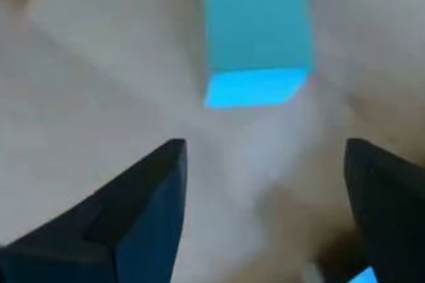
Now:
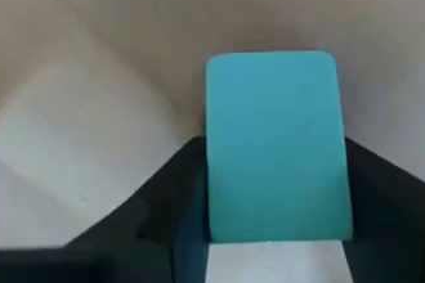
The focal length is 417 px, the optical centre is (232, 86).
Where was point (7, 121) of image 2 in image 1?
out of view
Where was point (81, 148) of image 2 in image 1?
[113, 11]
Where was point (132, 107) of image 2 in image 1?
out of view
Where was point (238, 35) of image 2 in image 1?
out of view
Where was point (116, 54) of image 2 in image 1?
out of view
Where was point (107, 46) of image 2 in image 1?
out of view
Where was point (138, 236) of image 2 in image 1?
on the gripper
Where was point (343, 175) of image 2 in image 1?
on the gripper
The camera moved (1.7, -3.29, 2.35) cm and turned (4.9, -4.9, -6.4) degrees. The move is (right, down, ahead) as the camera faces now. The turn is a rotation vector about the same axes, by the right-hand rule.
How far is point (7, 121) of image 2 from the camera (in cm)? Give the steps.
Same point in image 1: out of view, so can't triangulate
Depth by eye ≈ 11.0 cm
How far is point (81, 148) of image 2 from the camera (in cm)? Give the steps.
Same point in image 1: (113, 11)
Lens distortion: small
With the camera's turn undone = (113, 11) rotated by (-4.9, 4.9, 6.4) degrees = (159, 38)
Shift in y = 38 - 148 = -110 px
Pixels from centre = 38 - 86 = -48 px
Depth = (focal length * move down - pixels from centre * move ahead) / shift = (417 * (-3.29) - (-48) * 2.35) / (-110) = (-1371.93 - (-112.8)) / (-110) = -1259.13 / (-110) = 11.4 cm
